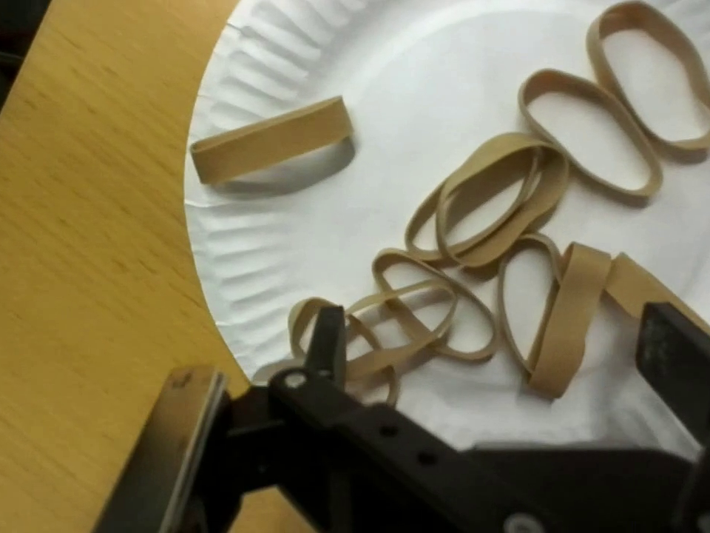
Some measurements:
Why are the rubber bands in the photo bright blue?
The rubber bands aren't blue; they're tan.

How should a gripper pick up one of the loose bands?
Pinch one side gently and lift.

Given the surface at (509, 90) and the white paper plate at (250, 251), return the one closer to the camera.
The surface at (509, 90)

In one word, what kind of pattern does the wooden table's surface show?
Grain

